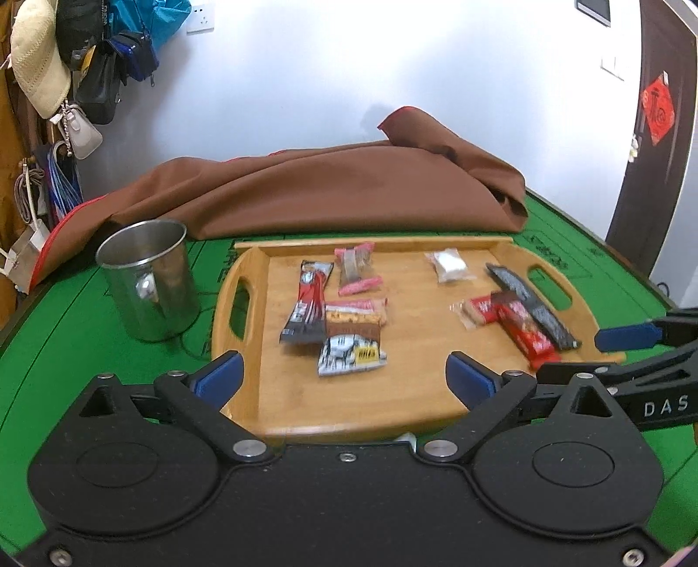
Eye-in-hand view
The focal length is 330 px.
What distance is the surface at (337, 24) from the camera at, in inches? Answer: 28.1 inches.
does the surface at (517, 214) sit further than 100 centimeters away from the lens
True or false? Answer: False.
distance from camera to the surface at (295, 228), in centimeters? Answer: 45.3 centimeters.
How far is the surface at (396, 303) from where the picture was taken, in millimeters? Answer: 320 millimeters.
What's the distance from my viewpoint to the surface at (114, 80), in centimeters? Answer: 48.6 centimeters.
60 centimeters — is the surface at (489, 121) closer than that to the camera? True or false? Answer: False.
